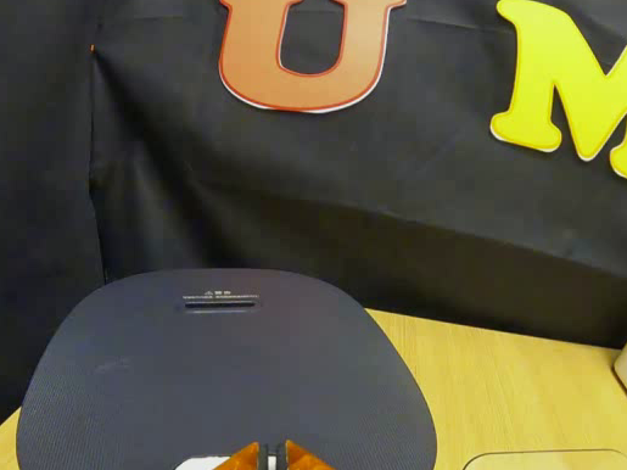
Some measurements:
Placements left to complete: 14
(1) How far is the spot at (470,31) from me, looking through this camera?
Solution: about 461 millimeters
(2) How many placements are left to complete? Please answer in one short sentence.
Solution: There are 14 placements left to complete.
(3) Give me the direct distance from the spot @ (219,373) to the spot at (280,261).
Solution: about 483 millimeters
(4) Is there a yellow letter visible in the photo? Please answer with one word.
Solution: Yes
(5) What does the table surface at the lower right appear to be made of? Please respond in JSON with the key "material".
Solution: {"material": "wood"}
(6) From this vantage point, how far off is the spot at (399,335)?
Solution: about 549 millimeters
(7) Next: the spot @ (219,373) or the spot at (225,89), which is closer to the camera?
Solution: the spot @ (219,373)
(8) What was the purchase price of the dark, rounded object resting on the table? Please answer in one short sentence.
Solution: The price of the object cannot be determined from the photo.
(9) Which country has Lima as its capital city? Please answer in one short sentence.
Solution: Lima is the capital city of Peru.
